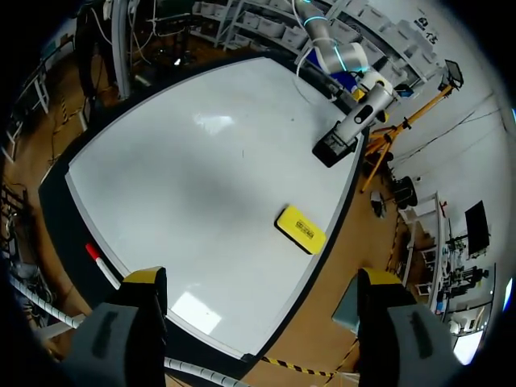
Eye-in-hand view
the yellow eraser at (293, 223) measured width: 53 mm
